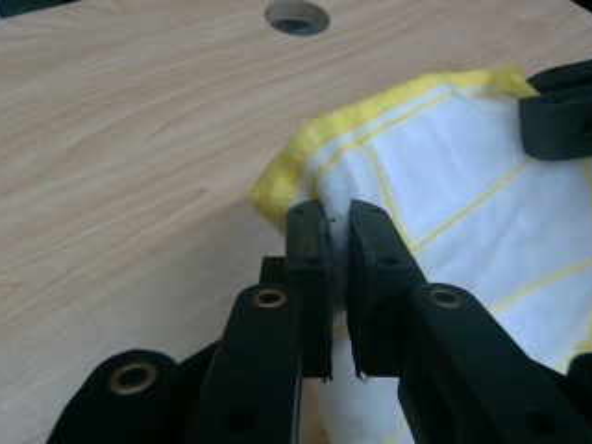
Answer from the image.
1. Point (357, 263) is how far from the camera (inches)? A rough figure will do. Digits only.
3
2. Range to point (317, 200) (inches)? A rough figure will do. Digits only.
4
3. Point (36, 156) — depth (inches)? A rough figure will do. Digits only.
8
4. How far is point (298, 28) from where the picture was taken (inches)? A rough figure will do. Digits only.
12
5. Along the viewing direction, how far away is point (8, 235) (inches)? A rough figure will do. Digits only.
7
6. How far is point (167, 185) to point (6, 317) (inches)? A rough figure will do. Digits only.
4
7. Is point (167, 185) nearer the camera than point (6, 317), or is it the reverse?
point (6, 317)
